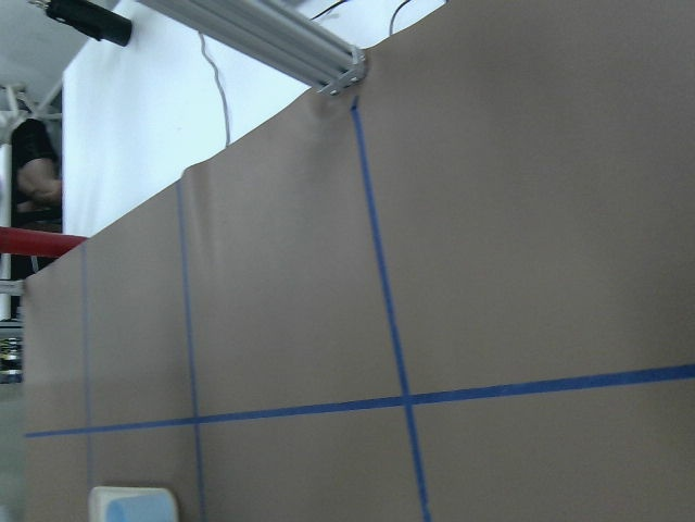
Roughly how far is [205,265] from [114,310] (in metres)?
0.32

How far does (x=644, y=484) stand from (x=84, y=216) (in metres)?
1.41

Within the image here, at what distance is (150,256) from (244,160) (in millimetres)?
297

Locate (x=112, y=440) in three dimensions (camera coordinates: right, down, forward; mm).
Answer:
(-446, 343, 947)

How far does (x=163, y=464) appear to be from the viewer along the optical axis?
82.1cm

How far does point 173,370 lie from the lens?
824 millimetres

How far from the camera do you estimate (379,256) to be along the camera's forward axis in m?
0.56

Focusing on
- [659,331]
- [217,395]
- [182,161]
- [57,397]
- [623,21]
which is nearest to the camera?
[659,331]

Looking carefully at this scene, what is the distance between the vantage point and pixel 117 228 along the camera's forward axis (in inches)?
39.40

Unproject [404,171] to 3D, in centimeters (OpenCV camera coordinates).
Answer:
(6.1, -9.6, 54.7)

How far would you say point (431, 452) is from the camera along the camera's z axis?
0.50 m

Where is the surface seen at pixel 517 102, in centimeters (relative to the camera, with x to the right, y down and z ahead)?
(15.7, -14.6, 46.8)

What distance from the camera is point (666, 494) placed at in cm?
36.6

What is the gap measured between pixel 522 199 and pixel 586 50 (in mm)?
136

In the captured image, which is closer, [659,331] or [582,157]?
[659,331]

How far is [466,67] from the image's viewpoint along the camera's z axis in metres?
0.51

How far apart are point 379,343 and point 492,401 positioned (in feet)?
0.46

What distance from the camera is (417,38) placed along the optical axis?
54.9 cm

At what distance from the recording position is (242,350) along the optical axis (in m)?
0.71

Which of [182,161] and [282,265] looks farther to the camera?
[182,161]

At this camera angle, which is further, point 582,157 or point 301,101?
point 301,101

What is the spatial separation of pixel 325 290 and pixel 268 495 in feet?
0.91

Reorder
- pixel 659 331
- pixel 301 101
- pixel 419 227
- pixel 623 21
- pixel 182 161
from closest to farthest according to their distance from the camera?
pixel 659 331 → pixel 623 21 → pixel 419 227 → pixel 301 101 → pixel 182 161
